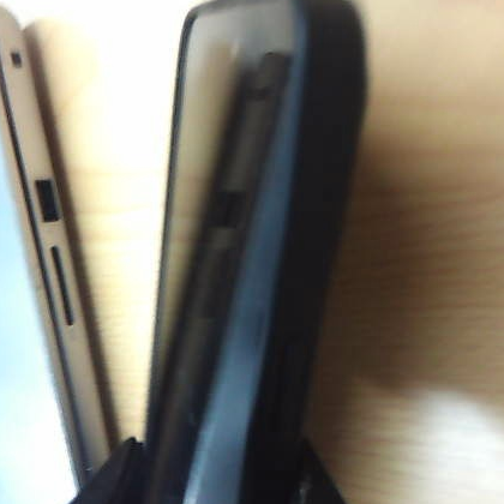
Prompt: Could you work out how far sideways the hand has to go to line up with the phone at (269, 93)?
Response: 8 millimeters to the right.

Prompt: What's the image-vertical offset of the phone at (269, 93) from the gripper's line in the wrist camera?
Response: 60 millimeters up.

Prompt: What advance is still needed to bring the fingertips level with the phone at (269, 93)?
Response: 14 millimeters.

